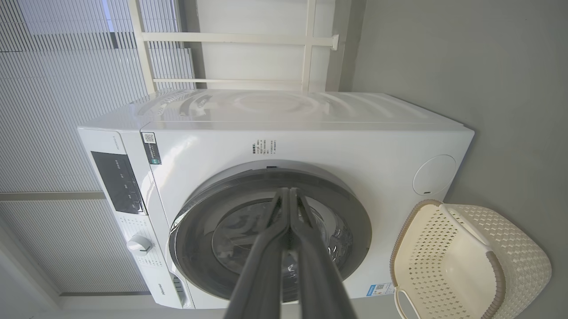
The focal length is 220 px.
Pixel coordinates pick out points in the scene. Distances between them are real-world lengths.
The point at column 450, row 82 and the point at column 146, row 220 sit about 78 cm from each other.
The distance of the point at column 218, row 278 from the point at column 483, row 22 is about 82 cm.
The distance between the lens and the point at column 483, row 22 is 42 cm.
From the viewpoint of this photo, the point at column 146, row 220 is 48 cm away.
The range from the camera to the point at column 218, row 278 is 55 cm.
